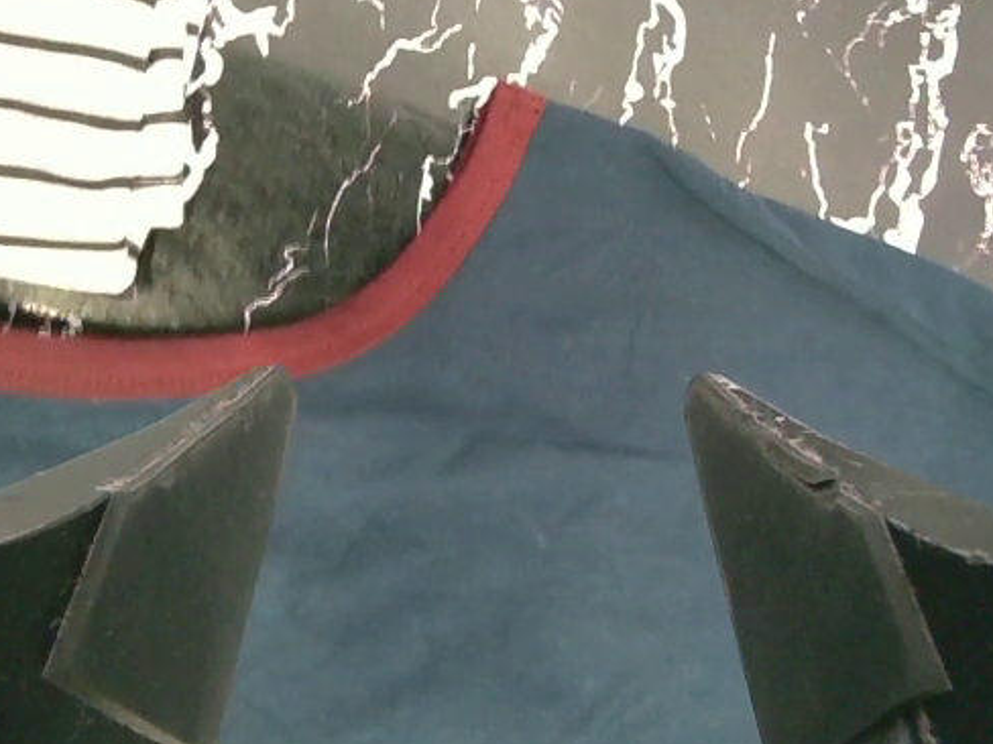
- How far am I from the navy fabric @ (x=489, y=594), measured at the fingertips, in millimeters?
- roughly 165 millimeters
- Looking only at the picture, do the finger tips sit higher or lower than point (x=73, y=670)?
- higher
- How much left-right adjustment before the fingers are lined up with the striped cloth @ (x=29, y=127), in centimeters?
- left by 12.6 centimeters
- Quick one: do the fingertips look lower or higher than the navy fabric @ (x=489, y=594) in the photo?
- higher
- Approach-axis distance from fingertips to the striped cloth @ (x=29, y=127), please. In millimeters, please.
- roughly 89 millimeters
